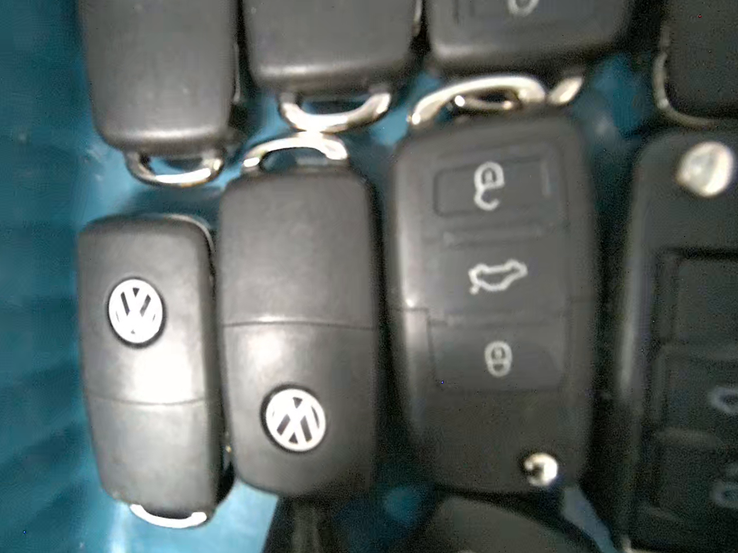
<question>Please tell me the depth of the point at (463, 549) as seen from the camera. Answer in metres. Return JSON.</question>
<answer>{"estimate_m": 0.076}</answer>
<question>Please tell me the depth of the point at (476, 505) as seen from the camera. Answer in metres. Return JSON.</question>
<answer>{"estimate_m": 0.076}</answer>
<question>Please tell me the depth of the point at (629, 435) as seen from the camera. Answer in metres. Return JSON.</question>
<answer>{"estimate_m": 0.070}</answer>
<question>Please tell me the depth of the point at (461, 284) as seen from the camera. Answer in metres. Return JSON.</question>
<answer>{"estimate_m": 0.068}</answer>
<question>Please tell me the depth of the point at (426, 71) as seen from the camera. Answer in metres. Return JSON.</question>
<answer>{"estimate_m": 0.073}</answer>
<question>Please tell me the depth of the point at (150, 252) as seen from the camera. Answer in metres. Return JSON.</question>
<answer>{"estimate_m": 0.073}</answer>
